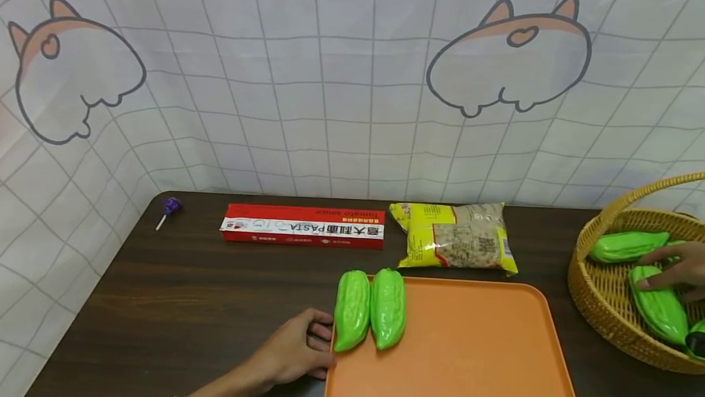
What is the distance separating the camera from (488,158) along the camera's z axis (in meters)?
0.644

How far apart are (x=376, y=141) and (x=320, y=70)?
0.523 ft

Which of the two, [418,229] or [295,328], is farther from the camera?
[418,229]

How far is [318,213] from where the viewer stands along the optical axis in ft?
2.246

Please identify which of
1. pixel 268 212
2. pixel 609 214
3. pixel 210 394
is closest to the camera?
pixel 210 394

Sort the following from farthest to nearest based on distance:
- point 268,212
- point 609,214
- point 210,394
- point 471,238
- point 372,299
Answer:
point 268,212
point 471,238
point 372,299
point 609,214
point 210,394

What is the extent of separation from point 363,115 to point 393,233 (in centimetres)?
24.2

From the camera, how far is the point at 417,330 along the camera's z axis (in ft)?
1.810

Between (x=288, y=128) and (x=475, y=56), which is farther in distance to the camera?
(x=288, y=128)

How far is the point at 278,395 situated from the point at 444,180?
1.449 ft

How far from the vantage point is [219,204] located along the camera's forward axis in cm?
77.3

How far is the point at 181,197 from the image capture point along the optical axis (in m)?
0.792

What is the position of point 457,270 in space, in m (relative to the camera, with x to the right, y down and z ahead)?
(0.170, 0.129, 0.633)

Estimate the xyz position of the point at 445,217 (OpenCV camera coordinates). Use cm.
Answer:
(15.2, 3.4, 64.2)

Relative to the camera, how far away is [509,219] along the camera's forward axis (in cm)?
74.3

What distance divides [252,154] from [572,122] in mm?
515

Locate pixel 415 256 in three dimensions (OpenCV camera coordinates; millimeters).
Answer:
(98, 101, 610)

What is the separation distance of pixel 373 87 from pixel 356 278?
0.995 feet

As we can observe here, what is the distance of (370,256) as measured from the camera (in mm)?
658

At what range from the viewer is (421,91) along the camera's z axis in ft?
1.771

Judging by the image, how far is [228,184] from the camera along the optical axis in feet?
2.516

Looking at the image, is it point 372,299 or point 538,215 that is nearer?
point 372,299

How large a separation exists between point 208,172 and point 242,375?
17.63 inches
